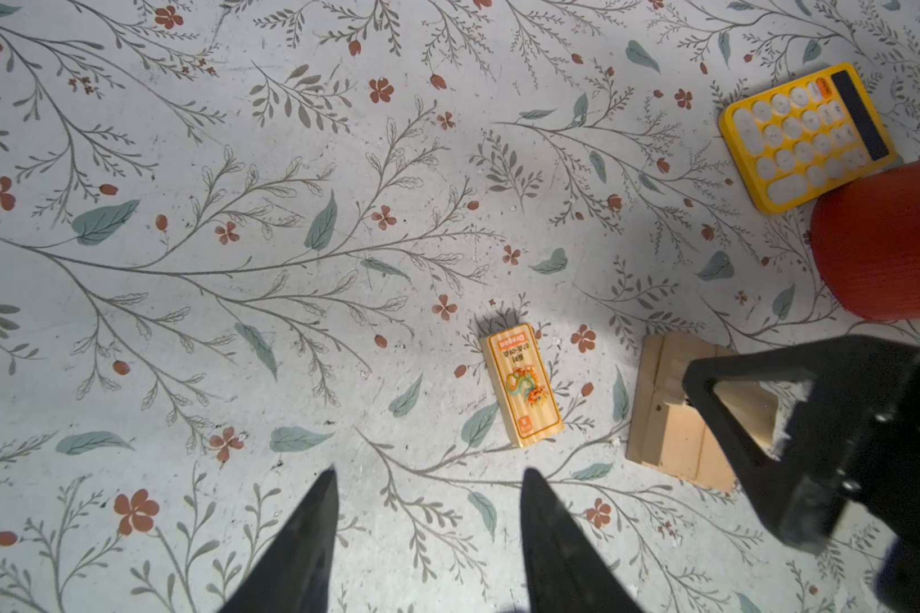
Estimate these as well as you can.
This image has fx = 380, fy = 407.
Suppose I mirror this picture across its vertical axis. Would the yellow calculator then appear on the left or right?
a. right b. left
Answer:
b
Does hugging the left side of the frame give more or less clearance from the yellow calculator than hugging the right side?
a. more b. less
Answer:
a
